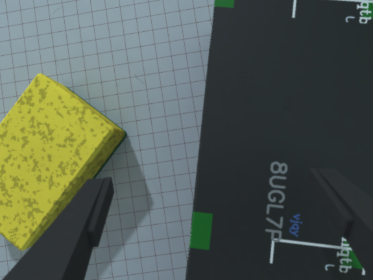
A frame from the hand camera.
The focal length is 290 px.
Does the camera see pixel 77,135 from a shorter distance than the box located at 281,125?
no
For this image, determine the depth of the sponge located at 40,160. Roughly is fine.
0.17 m
Please report the distance between the lens and pixel 19,45. Roughly is fine.
0.22 m
How much distance separates the camera from pixel 46,212? Roughly is fine.
0.17 m
Looking at this photo, what's the depth of pixel 119,219? Roughly is fine.
0.21 m
Camera-wise, pixel 179,205 or pixel 280,165, which is closer?
pixel 280,165
